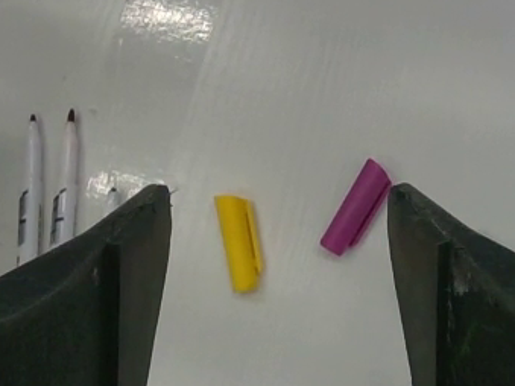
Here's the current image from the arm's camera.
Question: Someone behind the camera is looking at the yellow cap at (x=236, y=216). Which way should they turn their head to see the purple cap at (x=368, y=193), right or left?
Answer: right

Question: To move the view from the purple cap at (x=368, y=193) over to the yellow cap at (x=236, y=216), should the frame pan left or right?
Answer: left

